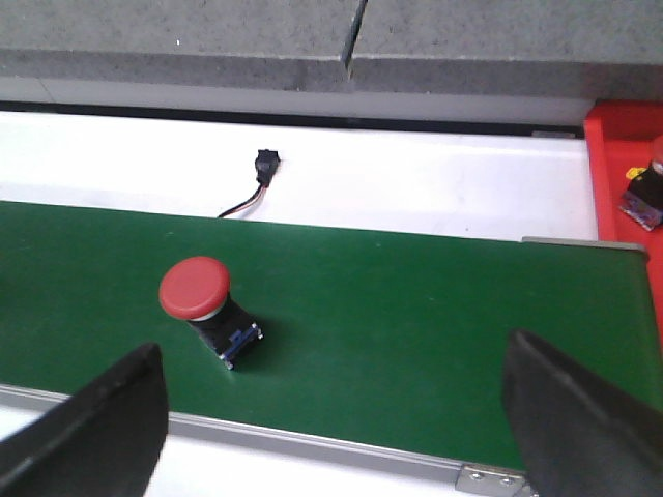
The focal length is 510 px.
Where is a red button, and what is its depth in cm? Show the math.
Location: (194, 289)
Edge pixels: (162, 304), (227, 271)
Size in the image = sqrt((227 - 162)^2 + (304 - 271)^2) = 73 px
Actual size: about 3.6 cm
Distance from the camera = focal length * actual size / size in the image = 510 * 3.6 / 73 = 25.2 cm
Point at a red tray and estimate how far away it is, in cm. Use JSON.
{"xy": [620, 128], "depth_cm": 45.9}
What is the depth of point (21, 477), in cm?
6.5
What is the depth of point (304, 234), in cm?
37.3
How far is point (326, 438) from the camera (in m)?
0.292
